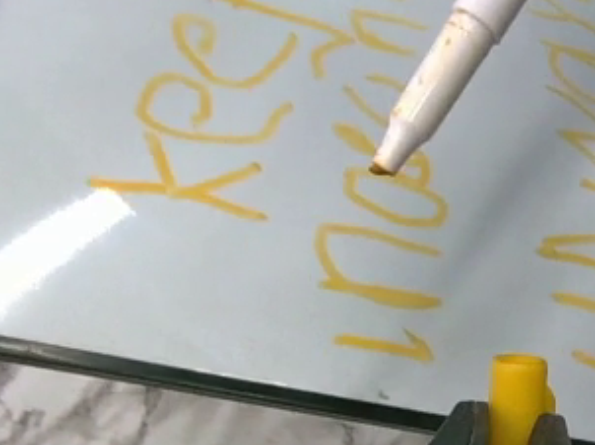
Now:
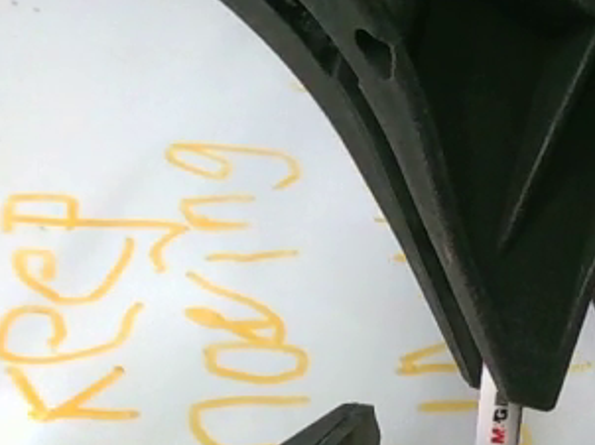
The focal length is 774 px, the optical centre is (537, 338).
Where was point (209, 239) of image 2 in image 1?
[374, 58]
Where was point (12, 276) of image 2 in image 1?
[170, 39]
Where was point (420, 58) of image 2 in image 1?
moved
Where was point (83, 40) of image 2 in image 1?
out of view
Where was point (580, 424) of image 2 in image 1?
out of view
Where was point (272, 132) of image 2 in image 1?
out of view
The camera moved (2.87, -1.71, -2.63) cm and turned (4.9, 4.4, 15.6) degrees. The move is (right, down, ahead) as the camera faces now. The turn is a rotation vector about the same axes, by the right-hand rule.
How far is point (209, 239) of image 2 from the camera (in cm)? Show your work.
Same point in image 1: (374, 58)
Lens distortion: small
With the camera's turn undone = (374, 58) rotated by (-4.9, -4.4, -15.6) degrees = (255, 186)
Shift in y = 186 - 239 = -53 px
Pixels from centre = 186 - 338 = -152 px
Depth = (focal length · move down - pixels from centre · move ahead) / shift = (774 · (-1.71) - (-152) · (-2.63)) / (-53) = (-1323.54 - 399.76) / (-53) = -1723.3 / (-53) = 32.5 cm
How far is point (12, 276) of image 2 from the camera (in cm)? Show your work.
Same point in image 1: (170, 39)
Lens distortion: too large to triangulate
Depth by eye ≈ 28.6 cm
